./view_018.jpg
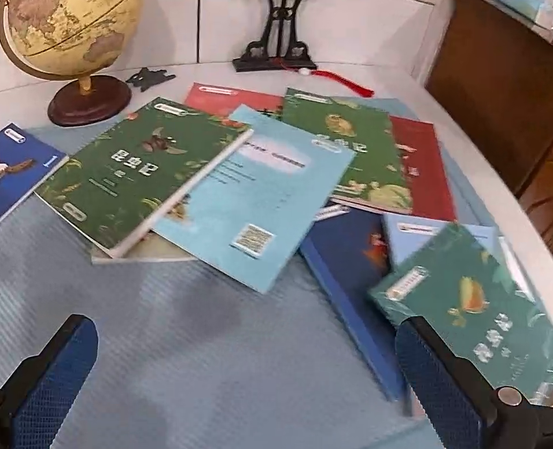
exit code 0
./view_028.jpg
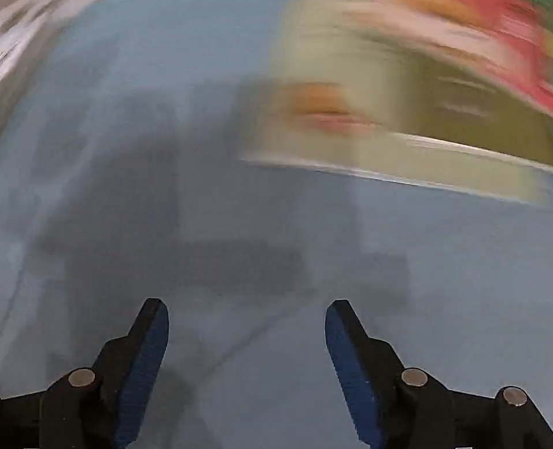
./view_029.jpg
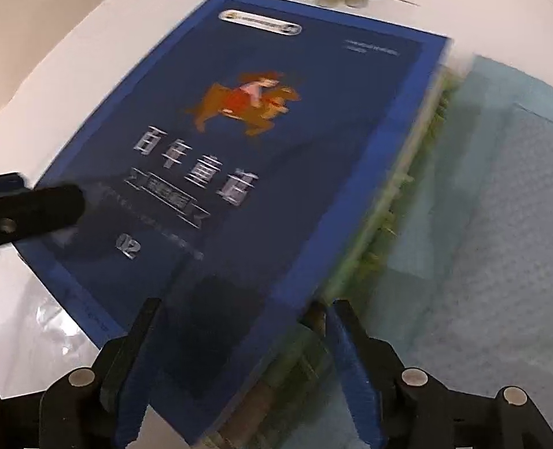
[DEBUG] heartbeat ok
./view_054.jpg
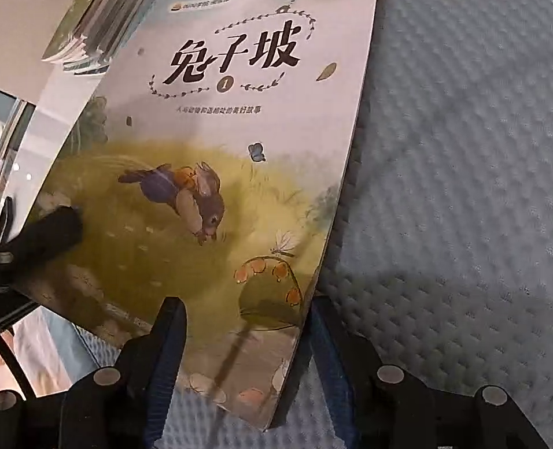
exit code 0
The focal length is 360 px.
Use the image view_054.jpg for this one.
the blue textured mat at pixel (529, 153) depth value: 0.09m.
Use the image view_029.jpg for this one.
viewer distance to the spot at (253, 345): 0.12m.
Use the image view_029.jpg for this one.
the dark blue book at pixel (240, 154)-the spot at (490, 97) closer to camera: The dark blue book at pixel (240, 154).
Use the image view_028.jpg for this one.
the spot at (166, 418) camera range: 0.14m.
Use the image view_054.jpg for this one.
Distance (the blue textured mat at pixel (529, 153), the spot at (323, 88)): 0.08m.
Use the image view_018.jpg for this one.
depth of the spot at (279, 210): 0.35m.
